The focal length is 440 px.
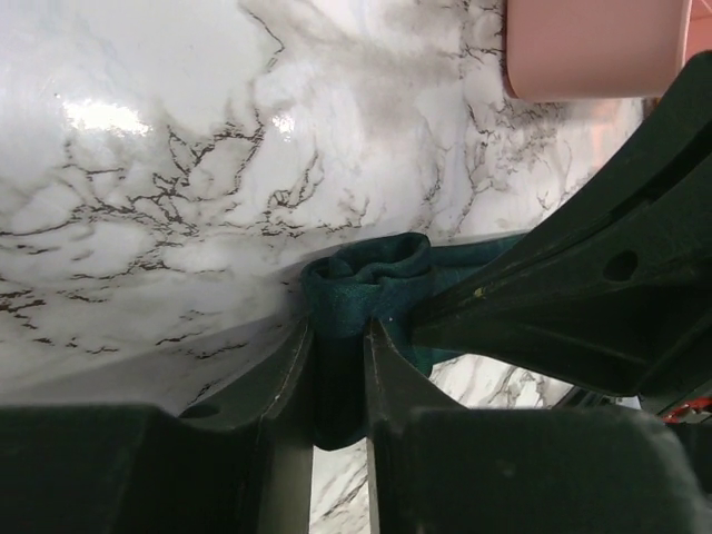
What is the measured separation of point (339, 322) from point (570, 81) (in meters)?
0.195

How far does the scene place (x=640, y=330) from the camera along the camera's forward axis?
13.9cm

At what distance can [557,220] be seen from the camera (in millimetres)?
137

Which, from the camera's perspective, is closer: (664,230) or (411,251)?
(664,230)

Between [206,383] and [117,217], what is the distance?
0.056 meters

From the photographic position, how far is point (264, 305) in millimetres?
147

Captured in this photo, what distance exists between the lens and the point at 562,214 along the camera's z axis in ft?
0.449

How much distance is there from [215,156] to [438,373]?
0.169 metres

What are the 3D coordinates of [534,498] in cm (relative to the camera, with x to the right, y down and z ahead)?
(1.2, 1.6, 3.0)

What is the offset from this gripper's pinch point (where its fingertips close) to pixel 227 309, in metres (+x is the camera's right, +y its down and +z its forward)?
(-0.035, -0.007, -0.012)

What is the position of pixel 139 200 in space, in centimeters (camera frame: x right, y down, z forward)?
(-5.7, -1.9, 11.2)

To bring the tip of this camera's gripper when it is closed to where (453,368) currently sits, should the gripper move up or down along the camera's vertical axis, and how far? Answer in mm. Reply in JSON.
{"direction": "down", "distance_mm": 37}

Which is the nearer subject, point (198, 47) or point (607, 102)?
point (198, 47)

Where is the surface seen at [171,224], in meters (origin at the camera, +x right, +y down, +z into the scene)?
(-0.052, -0.013, 0.120)

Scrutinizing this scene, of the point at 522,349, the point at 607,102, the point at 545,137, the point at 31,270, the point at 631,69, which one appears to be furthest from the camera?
the point at 607,102

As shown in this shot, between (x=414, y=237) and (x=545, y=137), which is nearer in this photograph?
(x=414, y=237)

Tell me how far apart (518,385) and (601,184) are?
242 millimetres

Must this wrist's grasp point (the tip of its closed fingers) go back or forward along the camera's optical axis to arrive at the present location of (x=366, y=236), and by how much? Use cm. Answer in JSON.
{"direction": "forward", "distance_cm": 3.0}

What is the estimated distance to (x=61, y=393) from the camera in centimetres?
10.6

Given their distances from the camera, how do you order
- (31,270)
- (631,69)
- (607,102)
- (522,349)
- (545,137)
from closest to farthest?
1. (31,270)
2. (522,349)
3. (631,69)
4. (545,137)
5. (607,102)

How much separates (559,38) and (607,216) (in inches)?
5.85

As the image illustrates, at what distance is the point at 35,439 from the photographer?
0.108 feet

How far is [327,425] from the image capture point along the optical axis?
13.3 centimetres

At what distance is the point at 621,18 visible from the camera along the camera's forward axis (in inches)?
7.91

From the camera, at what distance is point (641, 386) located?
14.3 cm

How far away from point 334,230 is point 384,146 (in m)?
0.043

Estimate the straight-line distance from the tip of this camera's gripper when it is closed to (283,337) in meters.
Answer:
0.022
